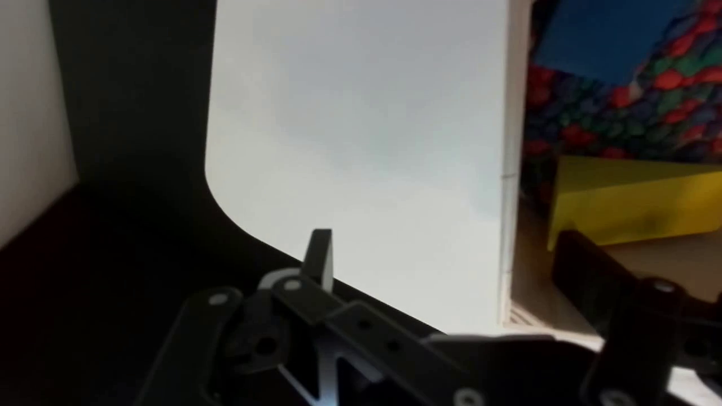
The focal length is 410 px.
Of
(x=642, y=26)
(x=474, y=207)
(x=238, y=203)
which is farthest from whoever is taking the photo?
(x=238, y=203)

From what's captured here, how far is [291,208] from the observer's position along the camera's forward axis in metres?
0.236

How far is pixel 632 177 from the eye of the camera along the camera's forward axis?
14.9 centimetres

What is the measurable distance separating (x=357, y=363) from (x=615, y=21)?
122 mm

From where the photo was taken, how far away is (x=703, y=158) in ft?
0.477

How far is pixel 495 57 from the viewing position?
0.496 feet

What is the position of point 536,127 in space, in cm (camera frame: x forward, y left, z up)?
(15.8, -6.6, 2.9)

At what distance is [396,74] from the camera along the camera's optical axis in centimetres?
16.7

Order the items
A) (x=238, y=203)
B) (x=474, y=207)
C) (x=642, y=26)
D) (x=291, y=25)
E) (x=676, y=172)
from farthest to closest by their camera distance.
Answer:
1. (x=238, y=203)
2. (x=474, y=207)
3. (x=291, y=25)
4. (x=676, y=172)
5. (x=642, y=26)

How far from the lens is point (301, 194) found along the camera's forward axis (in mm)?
227

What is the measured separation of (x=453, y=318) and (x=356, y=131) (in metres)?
0.134

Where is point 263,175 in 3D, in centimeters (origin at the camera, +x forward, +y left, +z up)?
(22.7, 5.5, 1.6)

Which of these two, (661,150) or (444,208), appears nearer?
(661,150)

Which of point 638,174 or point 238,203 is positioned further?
point 238,203

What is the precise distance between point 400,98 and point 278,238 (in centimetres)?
12.6

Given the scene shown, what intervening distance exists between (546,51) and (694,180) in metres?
0.071

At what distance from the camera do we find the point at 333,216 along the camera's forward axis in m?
0.229

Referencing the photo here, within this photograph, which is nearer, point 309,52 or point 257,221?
point 309,52

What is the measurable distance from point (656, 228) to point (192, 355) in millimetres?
164

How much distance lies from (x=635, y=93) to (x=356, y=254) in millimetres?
156

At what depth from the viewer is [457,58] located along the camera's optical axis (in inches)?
6.13

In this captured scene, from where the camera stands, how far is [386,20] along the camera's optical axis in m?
0.155

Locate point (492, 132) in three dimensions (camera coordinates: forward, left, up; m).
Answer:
(0.169, -0.053, 0.029)
